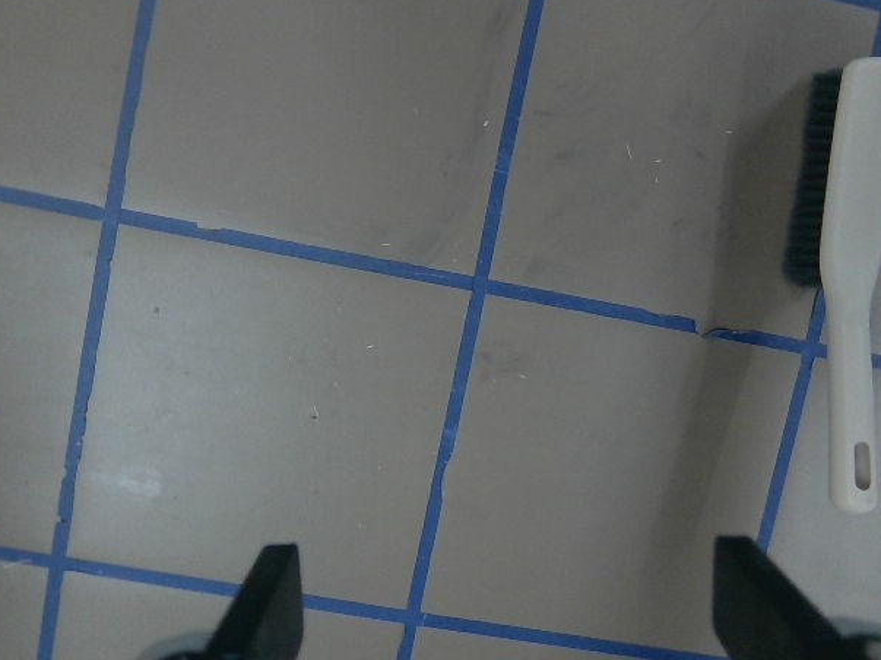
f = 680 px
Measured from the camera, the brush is 41 centimeters away.
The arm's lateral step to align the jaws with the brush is 23 centimeters to the right.
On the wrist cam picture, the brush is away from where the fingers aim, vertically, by 16 centimeters up.
